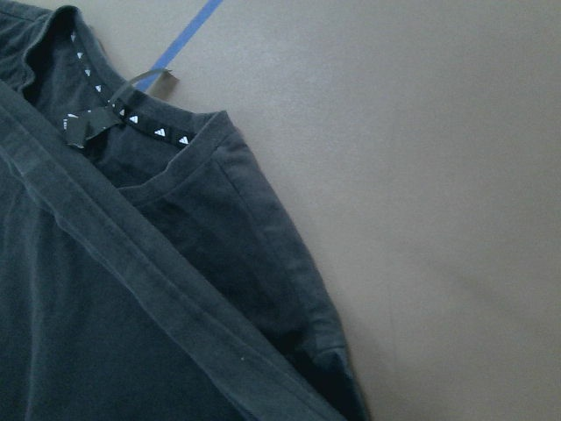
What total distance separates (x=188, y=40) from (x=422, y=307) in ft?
0.748

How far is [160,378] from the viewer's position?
21.2cm

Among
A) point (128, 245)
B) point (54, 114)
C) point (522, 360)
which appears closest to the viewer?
point (522, 360)

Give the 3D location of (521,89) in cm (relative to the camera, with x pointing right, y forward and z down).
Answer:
(12.0, 20.2, -6.0)

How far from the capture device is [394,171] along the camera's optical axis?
0.693ft

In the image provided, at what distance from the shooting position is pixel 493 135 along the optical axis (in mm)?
201

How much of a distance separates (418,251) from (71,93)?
26.9 centimetres

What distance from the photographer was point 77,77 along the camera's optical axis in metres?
0.305

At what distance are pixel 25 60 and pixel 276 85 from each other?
21.1 cm

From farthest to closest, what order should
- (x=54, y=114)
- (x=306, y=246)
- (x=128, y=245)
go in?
1. (x=54, y=114)
2. (x=128, y=245)
3. (x=306, y=246)

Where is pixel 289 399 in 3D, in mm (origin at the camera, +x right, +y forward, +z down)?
(4, 182, 85)

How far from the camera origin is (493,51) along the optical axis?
21.2 cm

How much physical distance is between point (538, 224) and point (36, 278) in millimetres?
283

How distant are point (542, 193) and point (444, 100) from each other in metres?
0.066

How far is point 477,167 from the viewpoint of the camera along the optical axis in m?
0.199

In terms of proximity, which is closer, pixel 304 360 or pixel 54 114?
pixel 304 360

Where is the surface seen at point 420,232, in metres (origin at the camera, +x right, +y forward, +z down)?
(0.068, 0.199, 0.012)

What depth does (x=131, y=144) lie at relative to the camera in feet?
0.872

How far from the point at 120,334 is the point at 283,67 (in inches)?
7.26

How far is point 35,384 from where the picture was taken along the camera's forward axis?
234 mm

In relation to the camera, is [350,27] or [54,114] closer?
[350,27]

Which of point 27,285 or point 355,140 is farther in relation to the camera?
point 27,285

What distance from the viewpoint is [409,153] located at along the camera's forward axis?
0.211 meters
